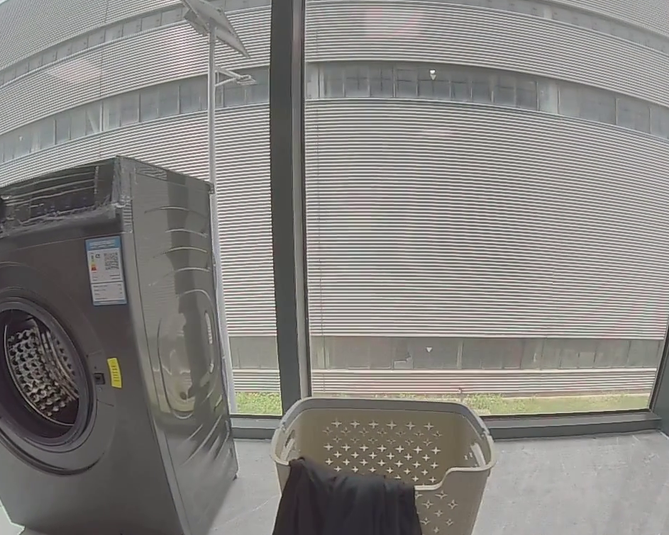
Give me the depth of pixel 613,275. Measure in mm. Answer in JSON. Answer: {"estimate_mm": 1131}
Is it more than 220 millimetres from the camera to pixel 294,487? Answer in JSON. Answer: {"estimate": true}
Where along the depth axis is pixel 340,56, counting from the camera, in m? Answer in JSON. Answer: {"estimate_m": 1.111}
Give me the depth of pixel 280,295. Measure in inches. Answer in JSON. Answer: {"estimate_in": 42.4}
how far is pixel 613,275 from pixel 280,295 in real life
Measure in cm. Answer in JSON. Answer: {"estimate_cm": 115.3}
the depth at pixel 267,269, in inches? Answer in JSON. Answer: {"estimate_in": 46.9}
